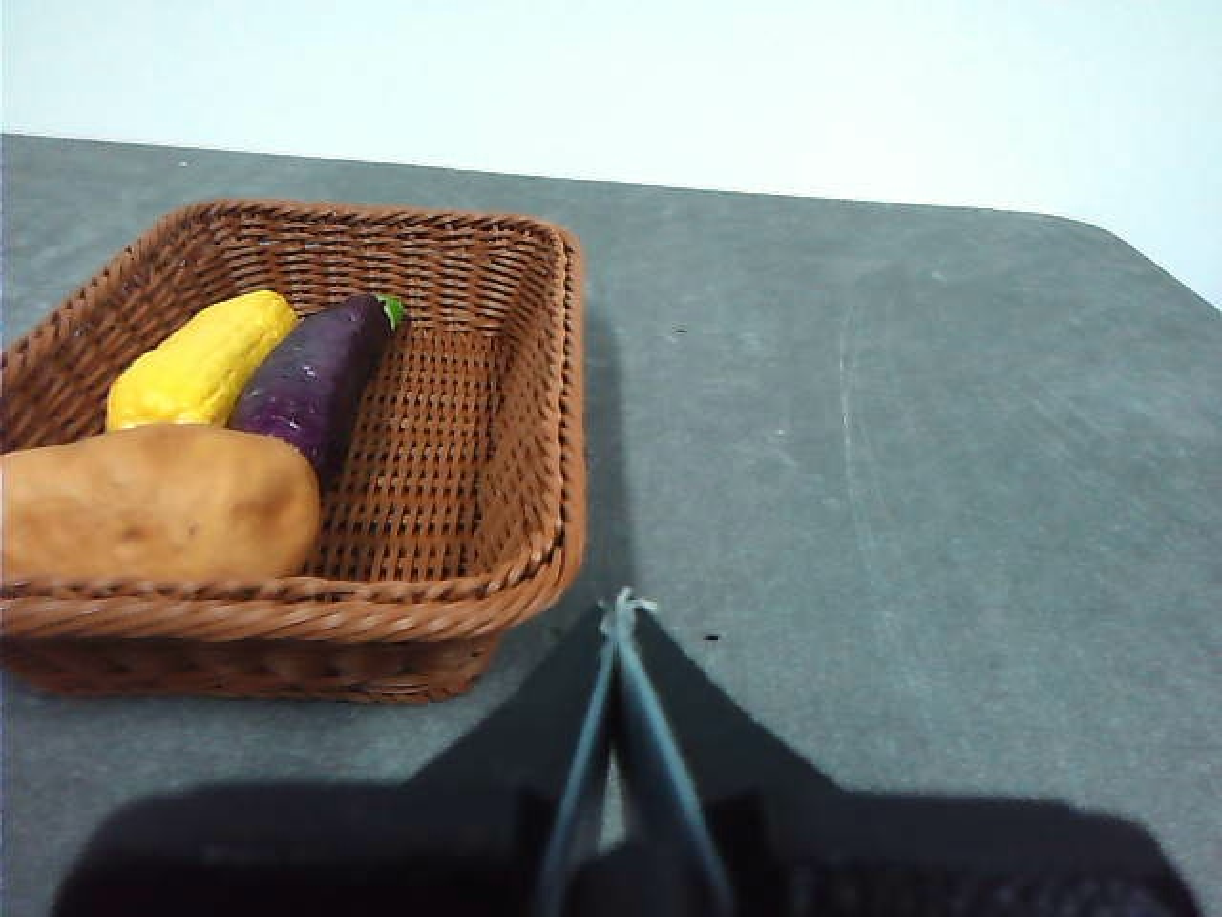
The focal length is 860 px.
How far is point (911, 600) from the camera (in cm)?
31.5
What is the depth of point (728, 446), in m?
0.39
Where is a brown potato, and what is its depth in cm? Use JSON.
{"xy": [155, 505], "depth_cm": 21.9}
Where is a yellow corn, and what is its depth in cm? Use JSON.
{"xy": [197, 362], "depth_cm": 30.3}
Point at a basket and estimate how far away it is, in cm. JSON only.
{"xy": [487, 325], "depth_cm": 43.5}
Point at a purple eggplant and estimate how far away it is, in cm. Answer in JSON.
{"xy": [316, 375], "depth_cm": 30.8}
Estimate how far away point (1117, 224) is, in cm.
72.7
